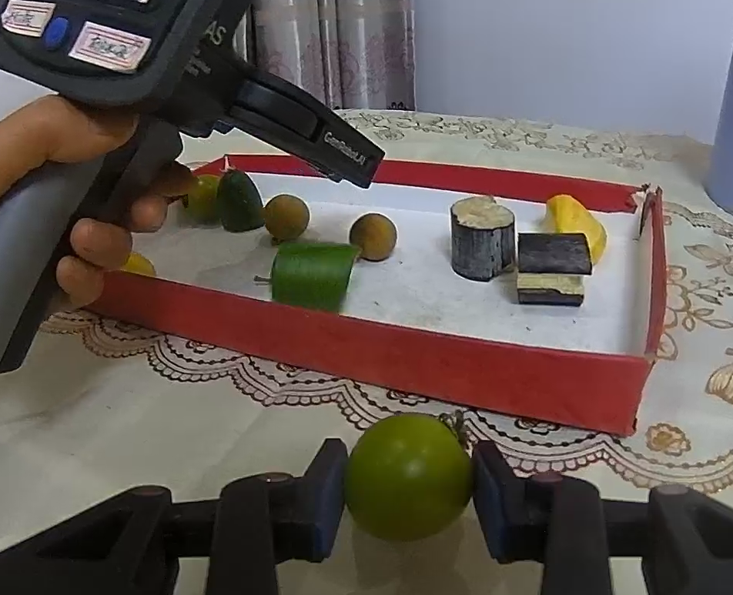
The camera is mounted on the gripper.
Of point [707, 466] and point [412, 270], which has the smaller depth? Point [707, 466].
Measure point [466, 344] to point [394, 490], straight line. 0.085 m.
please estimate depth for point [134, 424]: 0.223 m.
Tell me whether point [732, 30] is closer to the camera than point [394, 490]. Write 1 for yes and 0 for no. 0
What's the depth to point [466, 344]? 0.200 m.
